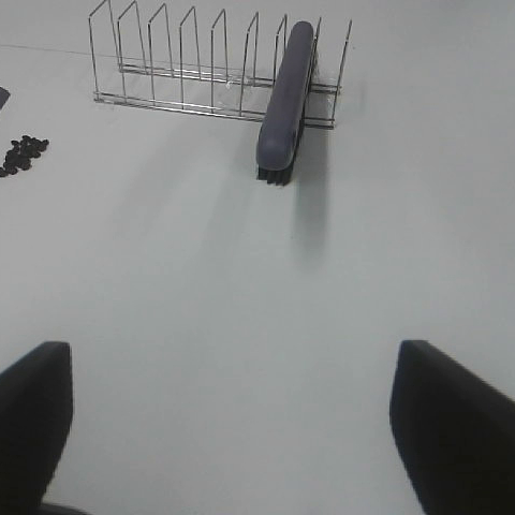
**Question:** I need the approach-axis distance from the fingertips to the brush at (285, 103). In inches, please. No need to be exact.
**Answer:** around 14 in

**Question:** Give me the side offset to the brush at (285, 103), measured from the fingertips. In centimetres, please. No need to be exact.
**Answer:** 5 cm to the right

